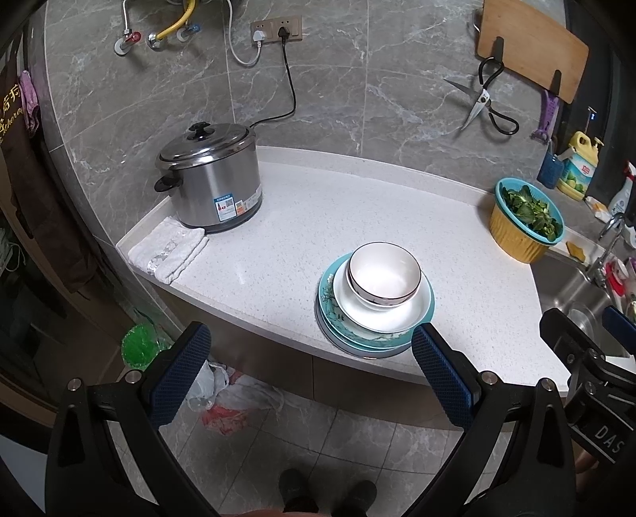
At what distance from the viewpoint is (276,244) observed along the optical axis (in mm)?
538

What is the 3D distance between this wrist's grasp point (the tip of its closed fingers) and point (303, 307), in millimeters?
303

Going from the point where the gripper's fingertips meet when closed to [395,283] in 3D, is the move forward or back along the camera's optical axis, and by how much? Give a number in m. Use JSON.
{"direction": "forward", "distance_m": 0.241}

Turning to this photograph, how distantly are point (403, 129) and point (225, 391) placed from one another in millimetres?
1278

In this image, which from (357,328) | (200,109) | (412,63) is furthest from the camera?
(200,109)

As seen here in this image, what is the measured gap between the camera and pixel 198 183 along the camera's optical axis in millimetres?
459

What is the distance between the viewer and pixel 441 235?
0.55m

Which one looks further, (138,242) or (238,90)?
(238,90)

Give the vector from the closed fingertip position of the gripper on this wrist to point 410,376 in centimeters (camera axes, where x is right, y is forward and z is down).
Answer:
(16.3, 21.1, 16.4)

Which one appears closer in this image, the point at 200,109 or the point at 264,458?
the point at 200,109

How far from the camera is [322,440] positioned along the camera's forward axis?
0.87 metres

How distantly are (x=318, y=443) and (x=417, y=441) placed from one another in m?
0.47

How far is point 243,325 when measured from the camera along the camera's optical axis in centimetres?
42.8

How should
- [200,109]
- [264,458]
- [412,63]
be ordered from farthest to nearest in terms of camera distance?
[264,458], [200,109], [412,63]

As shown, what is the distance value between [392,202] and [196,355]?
0.65 m

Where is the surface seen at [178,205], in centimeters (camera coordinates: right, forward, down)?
(-31.3, 50.5, -11.7)

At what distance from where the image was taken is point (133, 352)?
97.8 cm

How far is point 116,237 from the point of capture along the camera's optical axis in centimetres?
46.1

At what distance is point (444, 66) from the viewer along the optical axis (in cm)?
42.0

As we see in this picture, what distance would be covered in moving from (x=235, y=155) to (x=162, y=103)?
293mm

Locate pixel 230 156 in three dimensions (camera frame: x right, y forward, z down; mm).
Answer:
(-168, 459, -207)

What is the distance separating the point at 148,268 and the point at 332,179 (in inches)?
22.58

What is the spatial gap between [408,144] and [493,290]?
46.4 centimetres

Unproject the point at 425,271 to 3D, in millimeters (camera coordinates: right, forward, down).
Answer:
(240, 477, 33)

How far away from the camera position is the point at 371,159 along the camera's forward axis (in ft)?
2.32

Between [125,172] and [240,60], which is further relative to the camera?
[240,60]

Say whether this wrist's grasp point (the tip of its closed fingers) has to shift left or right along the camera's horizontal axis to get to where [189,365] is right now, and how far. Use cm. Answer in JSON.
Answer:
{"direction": "left", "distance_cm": 5.0}
